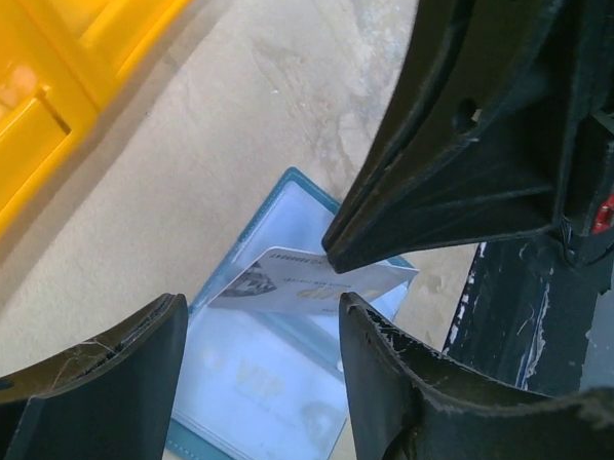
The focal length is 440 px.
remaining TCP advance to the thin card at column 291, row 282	28 mm
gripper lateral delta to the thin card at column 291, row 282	right 11 mm
